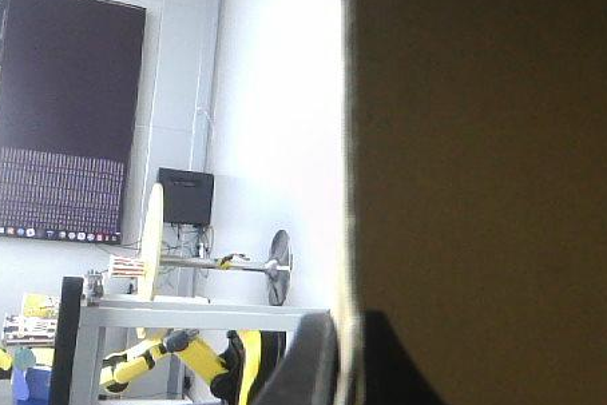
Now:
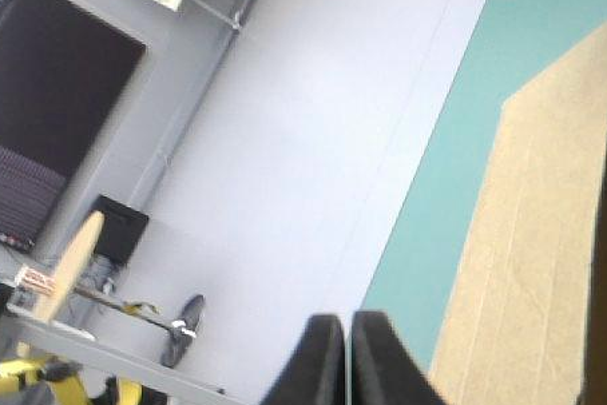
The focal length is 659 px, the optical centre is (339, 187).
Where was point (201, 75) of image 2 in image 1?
[208, 18]
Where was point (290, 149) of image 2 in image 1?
[314, 58]
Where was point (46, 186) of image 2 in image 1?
[108, 177]
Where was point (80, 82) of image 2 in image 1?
[99, 67]
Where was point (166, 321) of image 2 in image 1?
[259, 264]
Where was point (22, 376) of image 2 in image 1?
[147, 355]
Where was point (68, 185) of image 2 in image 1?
[128, 169]
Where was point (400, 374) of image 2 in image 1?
on the gripper
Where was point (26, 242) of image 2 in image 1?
[112, 234]
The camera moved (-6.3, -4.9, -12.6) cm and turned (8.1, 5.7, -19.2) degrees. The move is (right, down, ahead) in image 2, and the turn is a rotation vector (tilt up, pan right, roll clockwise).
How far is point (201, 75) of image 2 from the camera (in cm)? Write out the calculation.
Match in image 1: (208, 18)
Lens distortion: small
With the camera's turn undone = (208, 18) rotated by (-8.1, -5.7, 19.2) degrees = (192, 67)
Disparity in x = 192 - 201 = -9 px, too small to triangulate
Estimated depth ~ 669.9 cm
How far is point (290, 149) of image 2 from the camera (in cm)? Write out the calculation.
Match in image 1: (314, 58)
Lens distortion: small
With the camera's turn undone = (314, 58) rotated by (-8.1, -5.7, 19.2) degrees = (278, 139)
Disparity in x = 278 - 290 = -12 px
Pixels from centre = 278 - 339 = -61 px
Depth = (focal length * move right - pixels from centre * move ahead) / disparity = (659 * (-6.3) - (-61) * (-12.6)) / (-12) = (-4151.7 - 768.6) / (-12) = -4920.3 / (-12) = 410.0 cm
